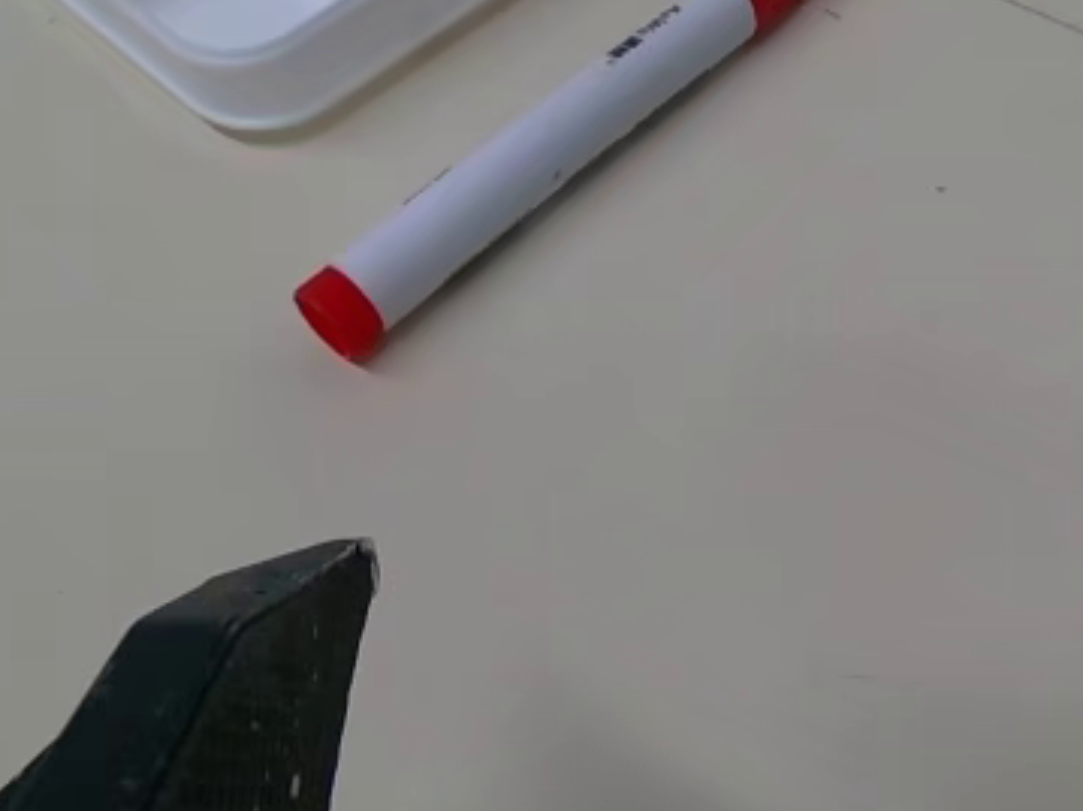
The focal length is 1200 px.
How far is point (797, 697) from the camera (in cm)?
14.3
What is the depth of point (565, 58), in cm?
22.9
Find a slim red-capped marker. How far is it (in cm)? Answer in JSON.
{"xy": [354, 302], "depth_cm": 18.6}
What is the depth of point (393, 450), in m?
0.182
